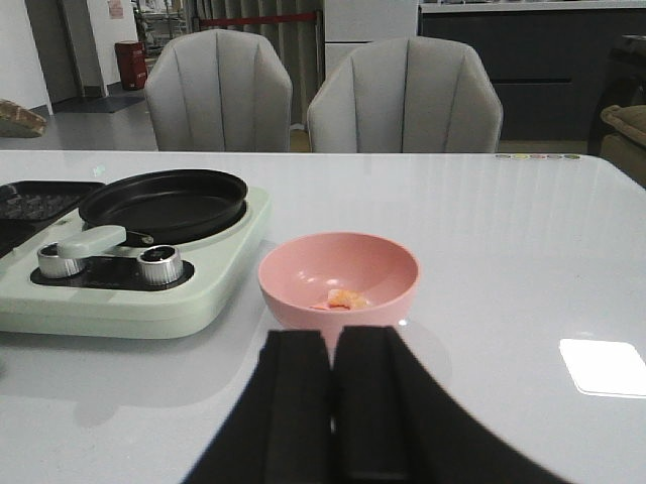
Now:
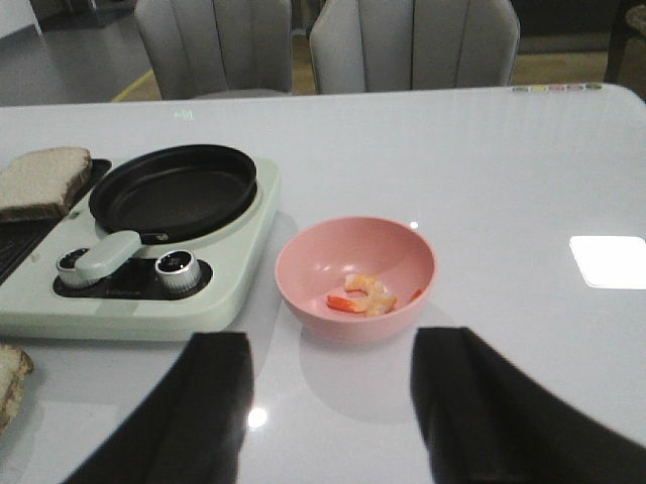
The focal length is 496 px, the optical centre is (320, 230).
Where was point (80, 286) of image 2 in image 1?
[58, 276]
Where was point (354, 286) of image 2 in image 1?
[337, 301]
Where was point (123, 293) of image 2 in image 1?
[101, 284]
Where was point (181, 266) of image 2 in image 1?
[163, 258]
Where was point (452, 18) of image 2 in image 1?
[440, 102]
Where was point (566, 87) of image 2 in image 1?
[546, 156]
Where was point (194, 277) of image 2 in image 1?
[175, 272]
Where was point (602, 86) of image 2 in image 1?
[580, 156]
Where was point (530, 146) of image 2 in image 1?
[513, 198]
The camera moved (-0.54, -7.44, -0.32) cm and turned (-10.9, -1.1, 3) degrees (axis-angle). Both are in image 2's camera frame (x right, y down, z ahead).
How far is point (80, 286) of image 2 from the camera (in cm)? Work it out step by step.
Same point in image 1: (58, 276)
Lens distortion: small
With the camera's turn undone = (58, 276) rotated by (10.9, 1.1, -3) degrees = (71, 195)
Parallax in y = 195 - 286 = -91 px
Pixels from centre = 195 - 230 = -35 px
Depth = (focal length * move down - pixels from centre * move ahead) / parallax = (496 * (-7.44) - (-35) * (-0.32)) / (-91) = (-3690.24 - 11.2) / (-91) = -3701.44 / (-91) = 40.7 cm
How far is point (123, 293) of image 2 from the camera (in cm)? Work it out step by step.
Same point in image 1: (101, 284)
Lens distortion: small
With the camera's turn undone = (101, 284) rotated by (10.9, 1.1, -3) degrees = (114, 200)
Parallax in y = 200 - 293 = -93 px
Pixels from centre = 200 - 230 = -30 px
Depth = (focal length * move down - pixels from centre * move ahead) / parallax = (496 * (-7.44) - (-30) * (-0.32)) / (-93) = (-3690.24 - 9.6) / (-93) = -3699.84 / (-93) = 39.8 cm
